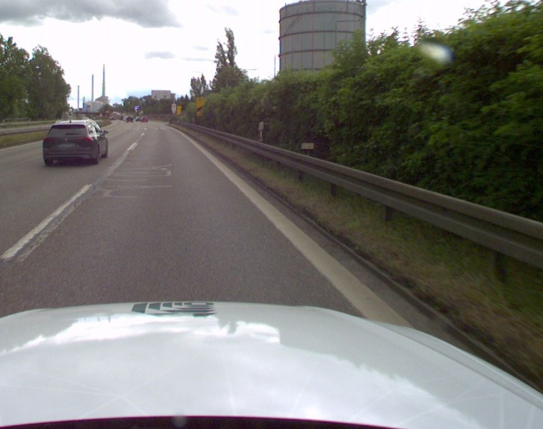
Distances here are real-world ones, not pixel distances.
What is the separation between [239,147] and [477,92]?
1271cm

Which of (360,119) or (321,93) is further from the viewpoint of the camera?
(321,93)

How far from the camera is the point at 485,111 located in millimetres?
5438

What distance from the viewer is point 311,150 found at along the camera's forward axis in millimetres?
10417

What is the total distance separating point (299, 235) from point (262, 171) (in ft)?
19.0

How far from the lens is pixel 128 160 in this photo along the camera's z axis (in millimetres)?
17011

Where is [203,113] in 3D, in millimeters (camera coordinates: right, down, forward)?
(-4935, -7149, 35767)

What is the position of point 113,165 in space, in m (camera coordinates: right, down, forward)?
(-4.90, -1.40, 15.00)

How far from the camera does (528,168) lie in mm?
5342

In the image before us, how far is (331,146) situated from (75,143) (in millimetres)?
7507

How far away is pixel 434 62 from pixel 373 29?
364 cm

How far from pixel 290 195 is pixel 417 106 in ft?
9.21

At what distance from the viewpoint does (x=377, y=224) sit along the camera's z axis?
633cm

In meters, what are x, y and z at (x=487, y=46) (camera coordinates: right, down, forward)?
(2.12, -1.69, 5.36)

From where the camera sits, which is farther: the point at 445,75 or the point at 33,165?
the point at 33,165

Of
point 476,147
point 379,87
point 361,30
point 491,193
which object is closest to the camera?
point 476,147

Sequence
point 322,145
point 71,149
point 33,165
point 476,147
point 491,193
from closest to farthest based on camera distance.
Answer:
point 476,147 < point 491,193 < point 322,145 < point 71,149 < point 33,165

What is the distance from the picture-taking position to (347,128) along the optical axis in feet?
31.6

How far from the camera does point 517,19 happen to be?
5.35 m

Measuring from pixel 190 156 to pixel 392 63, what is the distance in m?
12.7

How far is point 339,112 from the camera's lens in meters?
8.69

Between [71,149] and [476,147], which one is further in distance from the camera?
[71,149]

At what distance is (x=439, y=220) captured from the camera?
5107mm
